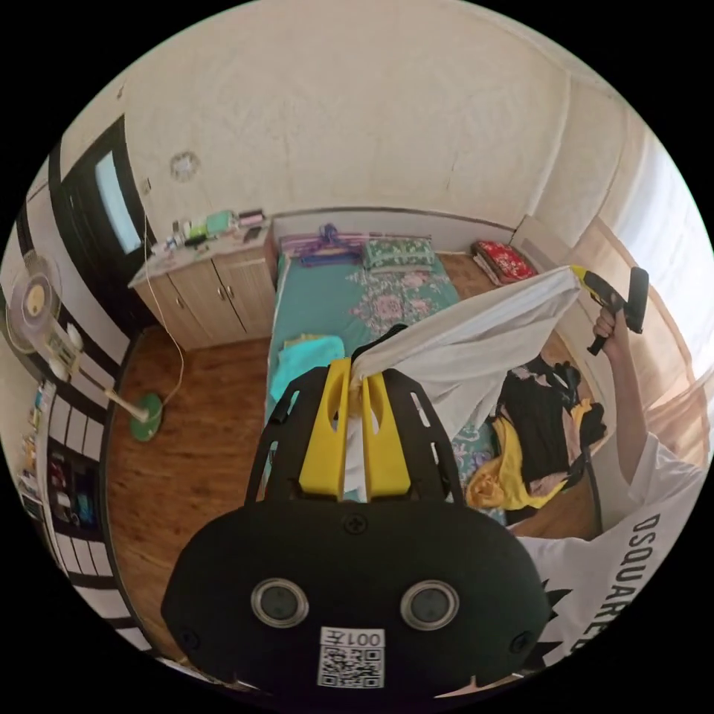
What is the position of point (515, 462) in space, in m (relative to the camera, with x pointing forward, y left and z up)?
(0.787, -0.762, -0.490)

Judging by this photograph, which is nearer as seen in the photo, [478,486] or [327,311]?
[478,486]

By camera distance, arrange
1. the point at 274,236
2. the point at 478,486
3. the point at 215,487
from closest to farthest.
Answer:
the point at 478,486, the point at 215,487, the point at 274,236

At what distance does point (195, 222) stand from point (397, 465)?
7.755ft

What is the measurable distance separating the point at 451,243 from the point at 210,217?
7.856 ft

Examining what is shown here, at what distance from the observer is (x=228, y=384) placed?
5.671ft

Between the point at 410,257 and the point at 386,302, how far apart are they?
0.54 meters

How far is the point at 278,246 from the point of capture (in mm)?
1713

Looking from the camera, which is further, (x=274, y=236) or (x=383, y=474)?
(x=274, y=236)

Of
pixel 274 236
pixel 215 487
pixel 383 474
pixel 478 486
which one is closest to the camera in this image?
pixel 383 474

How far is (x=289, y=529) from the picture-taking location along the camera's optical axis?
1.73 inches

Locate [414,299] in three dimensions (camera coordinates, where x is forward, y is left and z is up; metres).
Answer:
(1.510, -0.411, 0.481)

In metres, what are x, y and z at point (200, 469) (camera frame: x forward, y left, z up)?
(1.283, 1.316, -0.877)

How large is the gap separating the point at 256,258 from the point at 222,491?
1789mm

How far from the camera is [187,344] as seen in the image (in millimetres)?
1835

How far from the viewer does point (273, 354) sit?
117.0 centimetres

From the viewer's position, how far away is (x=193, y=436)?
1.42 metres

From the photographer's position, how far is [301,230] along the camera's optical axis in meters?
1.67

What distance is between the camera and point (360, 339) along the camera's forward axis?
1.26 meters

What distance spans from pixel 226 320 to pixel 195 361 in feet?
2.09

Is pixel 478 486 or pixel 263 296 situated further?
pixel 263 296

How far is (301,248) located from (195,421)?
1846 millimetres

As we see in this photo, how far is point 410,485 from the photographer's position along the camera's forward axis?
0.204ft
